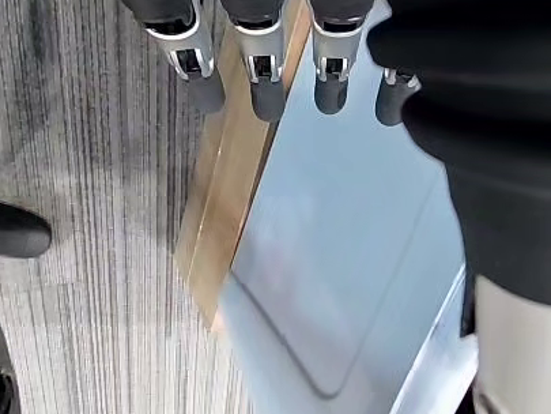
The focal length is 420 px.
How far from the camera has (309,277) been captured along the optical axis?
1.126ft

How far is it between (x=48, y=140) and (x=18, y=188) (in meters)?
0.076

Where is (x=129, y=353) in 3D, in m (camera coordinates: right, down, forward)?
(-0.252, 0.254, 0.759)

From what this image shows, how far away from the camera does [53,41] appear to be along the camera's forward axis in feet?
1.726

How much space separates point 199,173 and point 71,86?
20.0 cm

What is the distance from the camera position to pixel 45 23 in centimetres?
51.6

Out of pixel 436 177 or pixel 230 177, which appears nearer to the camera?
pixel 436 177

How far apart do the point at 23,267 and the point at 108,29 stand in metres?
0.349

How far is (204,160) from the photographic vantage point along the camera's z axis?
62.9 centimetres

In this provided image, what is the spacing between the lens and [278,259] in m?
0.394

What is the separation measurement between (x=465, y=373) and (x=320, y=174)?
185mm

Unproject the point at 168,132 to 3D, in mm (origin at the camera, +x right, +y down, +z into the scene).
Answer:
(-155, -108, 623)

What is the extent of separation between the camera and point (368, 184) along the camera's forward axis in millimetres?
291

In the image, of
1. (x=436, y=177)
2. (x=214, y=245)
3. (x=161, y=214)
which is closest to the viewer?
(x=436, y=177)

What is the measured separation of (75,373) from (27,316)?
0.463 ft

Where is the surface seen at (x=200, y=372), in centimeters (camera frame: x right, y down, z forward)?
(-14.7, 32.7, 85.7)

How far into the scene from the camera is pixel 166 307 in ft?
2.478

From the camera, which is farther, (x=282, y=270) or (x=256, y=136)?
(x=256, y=136)

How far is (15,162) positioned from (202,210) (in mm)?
242

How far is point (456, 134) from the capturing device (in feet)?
0.194

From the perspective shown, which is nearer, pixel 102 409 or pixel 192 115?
pixel 192 115

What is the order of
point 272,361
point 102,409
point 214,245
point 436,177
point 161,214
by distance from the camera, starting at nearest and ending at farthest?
point 436,177
point 272,361
point 214,245
point 161,214
point 102,409

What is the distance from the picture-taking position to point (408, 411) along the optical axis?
0.754 ft
